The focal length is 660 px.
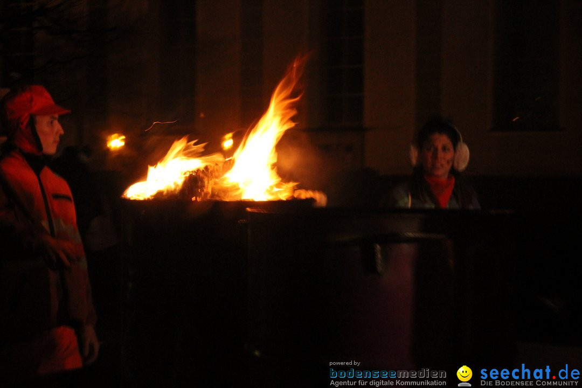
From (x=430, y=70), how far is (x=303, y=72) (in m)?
2.43

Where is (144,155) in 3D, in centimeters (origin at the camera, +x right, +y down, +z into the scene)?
(-282, -74, 1279)

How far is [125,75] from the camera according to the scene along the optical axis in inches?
517

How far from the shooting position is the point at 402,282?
254 centimetres

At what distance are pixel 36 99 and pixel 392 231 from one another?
1693 millimetres

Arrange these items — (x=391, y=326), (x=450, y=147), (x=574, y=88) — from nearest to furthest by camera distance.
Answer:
(x=391, y=326), (x=450, y=147), (x=574, y=88)

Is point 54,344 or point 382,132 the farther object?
point 382,132

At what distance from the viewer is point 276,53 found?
12.7 m

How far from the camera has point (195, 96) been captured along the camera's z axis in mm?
13227

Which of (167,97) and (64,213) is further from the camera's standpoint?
(167,97)

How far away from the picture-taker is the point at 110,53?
505 inches

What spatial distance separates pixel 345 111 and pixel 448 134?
8725 millimetres

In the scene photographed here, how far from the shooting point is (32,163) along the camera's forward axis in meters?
2.90

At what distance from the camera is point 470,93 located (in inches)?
470

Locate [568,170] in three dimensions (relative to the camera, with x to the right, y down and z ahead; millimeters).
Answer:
(4892, -414, 11703)

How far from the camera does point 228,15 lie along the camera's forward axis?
12.9 meters

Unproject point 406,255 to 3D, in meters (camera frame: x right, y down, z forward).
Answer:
(0.44, 0.23, 2.53)

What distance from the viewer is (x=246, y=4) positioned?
1285cm

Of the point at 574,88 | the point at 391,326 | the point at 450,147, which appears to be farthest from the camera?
the point at 574,88

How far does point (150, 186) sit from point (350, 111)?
8998mm

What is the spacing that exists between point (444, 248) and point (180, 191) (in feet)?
5.89

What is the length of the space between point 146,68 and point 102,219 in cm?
764
